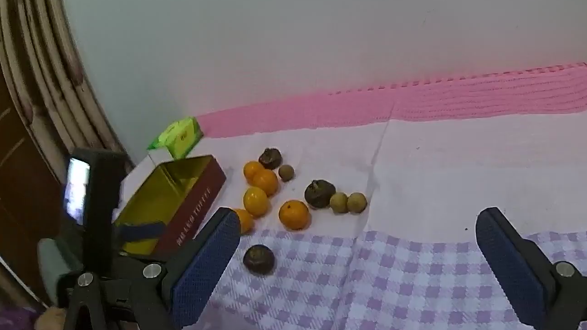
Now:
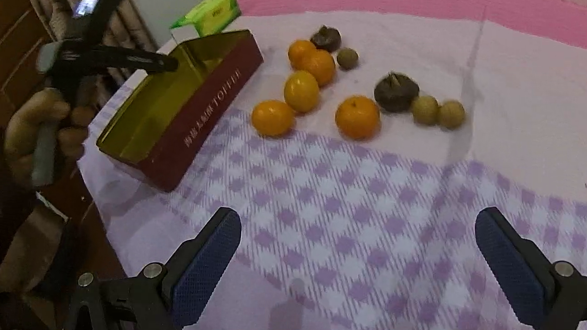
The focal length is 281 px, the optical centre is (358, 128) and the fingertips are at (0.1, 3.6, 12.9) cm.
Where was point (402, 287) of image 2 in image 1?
[330, 314]
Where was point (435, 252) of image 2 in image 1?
[346, 290]
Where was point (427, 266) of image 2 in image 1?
[343, 298]
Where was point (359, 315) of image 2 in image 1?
out of view
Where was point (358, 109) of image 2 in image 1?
[292, 209]
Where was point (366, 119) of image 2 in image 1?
[298, 215]
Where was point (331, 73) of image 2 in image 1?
[275, 185]
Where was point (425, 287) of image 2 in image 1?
[343, 311]
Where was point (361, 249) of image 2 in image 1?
[303, 296]
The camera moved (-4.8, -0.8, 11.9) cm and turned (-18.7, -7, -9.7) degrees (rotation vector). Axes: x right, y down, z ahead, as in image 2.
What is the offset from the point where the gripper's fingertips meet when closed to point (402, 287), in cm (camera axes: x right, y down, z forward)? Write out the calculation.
Same point in image 1: (330, 314)
Lens distortion: too large to triangulate
Estimated depth ~ 15.8 cm
Right of the camera ~ 2.8 cm
Down from the camera ~ 10.2 cm
Offset = (right, down, depth) - fingertips = (2.8, 10.2, 15.8) - (0.1, 3.6, 12.9) = (2.7, 6.6, 2.9) cm
Is that point where the fingertips would close? no
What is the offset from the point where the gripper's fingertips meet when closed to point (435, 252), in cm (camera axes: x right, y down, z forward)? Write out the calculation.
Same point in image 1: (346, 290)
Lens distortion: too large to triangulate
Estimated depth ~ 16.2 cm
Right of the camera ~ 4.9 cm
Down from the camera ~ 7.9 cm
Offset = (right, down, depth) - fingertips = (4.9, 7.9, 16.2) - (0.1, 3.6, 12.9) = (4.8, 4.3, 3.3) cm
Is that point where the fingertips would close? no
